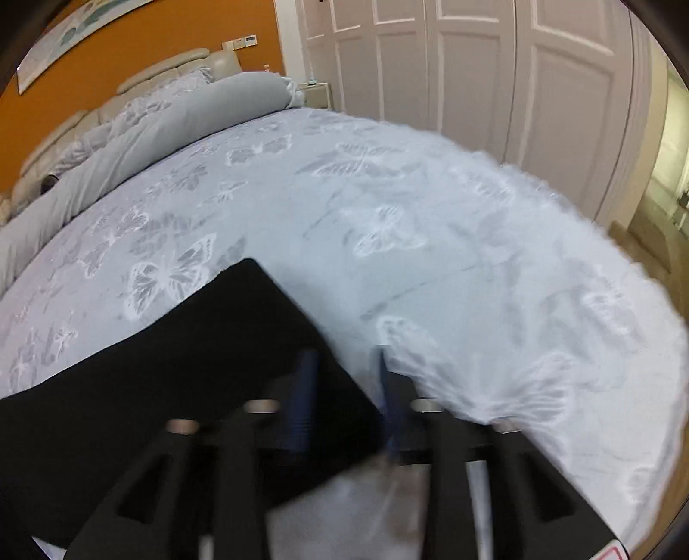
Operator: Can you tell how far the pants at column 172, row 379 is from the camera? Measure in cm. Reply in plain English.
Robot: I'd estimate 12.9 centimetres.
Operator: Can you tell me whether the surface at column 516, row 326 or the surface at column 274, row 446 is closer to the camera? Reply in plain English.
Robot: The surface at column 274, row 446 is in front.
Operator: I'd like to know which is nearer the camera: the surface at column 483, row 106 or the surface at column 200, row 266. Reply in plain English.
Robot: The surface at column 200, row 266 is closer to the camera.
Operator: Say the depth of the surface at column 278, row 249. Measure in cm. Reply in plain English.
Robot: About 20.5 centimetres.
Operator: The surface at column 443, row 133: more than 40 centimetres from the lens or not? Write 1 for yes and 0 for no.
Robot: 1
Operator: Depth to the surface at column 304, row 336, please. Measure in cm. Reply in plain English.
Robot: 14.2 centimetres, roughly.
